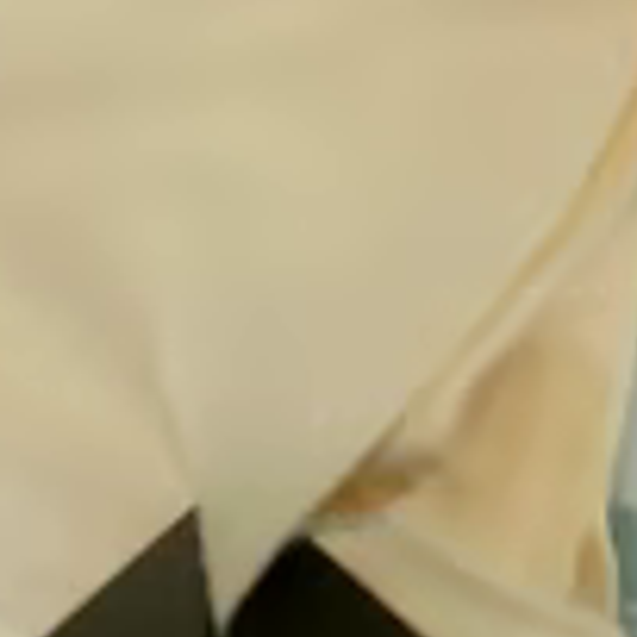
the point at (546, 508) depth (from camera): 8.9 inches
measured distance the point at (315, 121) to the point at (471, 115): 0.9 inches
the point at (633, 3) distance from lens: 7.9 inches
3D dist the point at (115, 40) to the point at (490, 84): 2.3 inches
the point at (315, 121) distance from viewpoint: 8.6 inches
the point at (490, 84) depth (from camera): 8.3 inches
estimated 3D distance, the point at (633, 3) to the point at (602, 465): 2.8 inches
